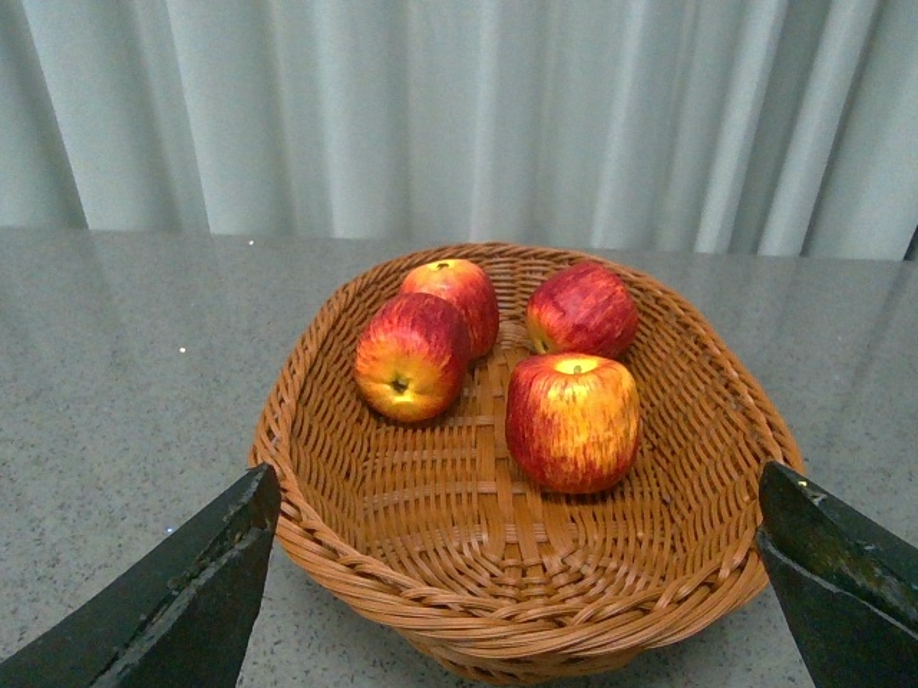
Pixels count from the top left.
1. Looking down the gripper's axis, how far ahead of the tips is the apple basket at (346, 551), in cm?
~5.3 cm
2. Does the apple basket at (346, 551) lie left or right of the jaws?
Left
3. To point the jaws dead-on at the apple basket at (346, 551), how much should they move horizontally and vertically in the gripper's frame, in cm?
4.6 cm to the left and 8.1 cm down
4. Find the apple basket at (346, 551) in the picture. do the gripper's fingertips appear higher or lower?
Higher
